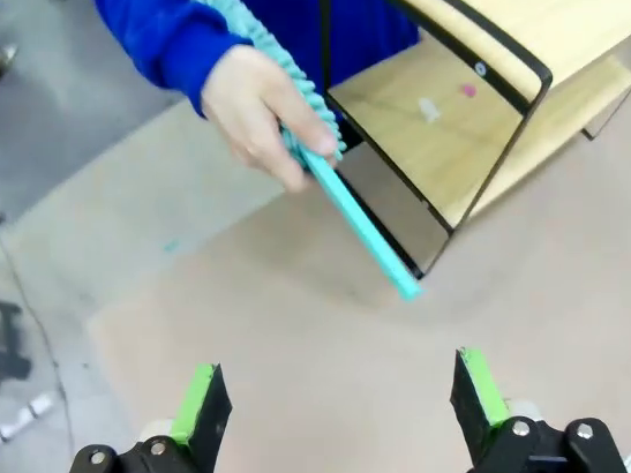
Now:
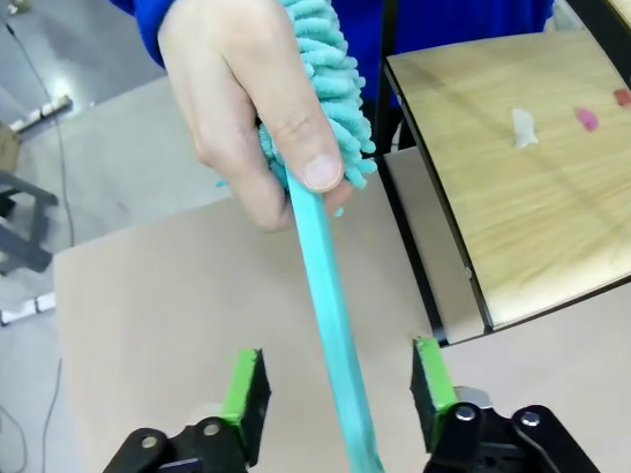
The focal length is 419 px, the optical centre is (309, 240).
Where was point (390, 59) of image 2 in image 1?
[329, 91]
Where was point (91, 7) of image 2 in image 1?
out of view
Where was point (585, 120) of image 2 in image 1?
[466, 91]
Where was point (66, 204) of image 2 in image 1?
[29, 310]
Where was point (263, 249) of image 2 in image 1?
[267, 256]
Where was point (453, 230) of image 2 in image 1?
[407, 182]
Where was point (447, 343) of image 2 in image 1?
[422, 274]
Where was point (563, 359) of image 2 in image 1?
[511, 261]
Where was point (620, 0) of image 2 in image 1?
[462, 36]
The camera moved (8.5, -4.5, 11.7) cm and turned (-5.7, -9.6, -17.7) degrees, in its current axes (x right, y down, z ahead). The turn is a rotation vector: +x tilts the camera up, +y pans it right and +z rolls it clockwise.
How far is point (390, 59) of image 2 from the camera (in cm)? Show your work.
Same point in image 1: (329, 91)
Lens distortion: too large to triangulate
Depth by eye ≈ 27.8 cm
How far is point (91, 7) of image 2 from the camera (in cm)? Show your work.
Same point in image 1: out of view, so can't triangulate
Depth by eye ≈ 197.0 cm
